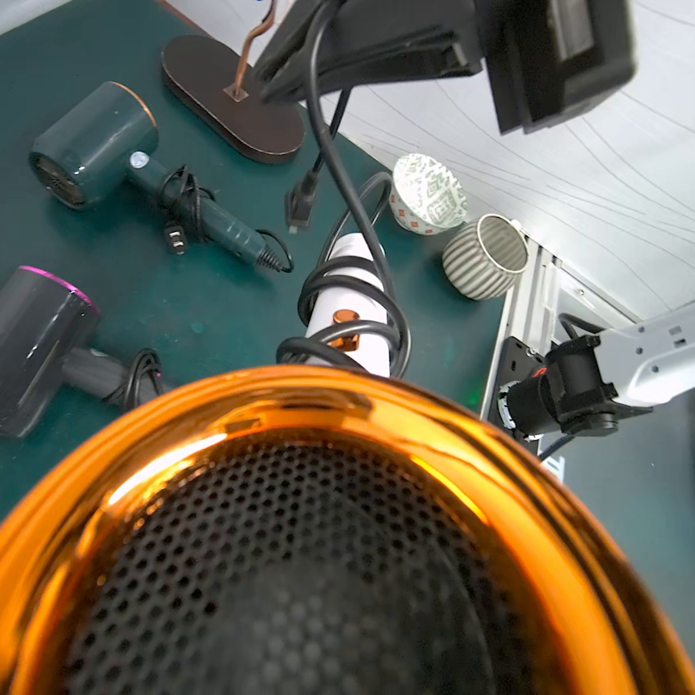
Which is nearer to us in this shot, the green dryer or the patterned bowl?
the green dryer
Find the depth of the white handle. Roughly is fine.
21cm
From this photo, how wide is the ribbed cup? Roughly is fine.
11cm
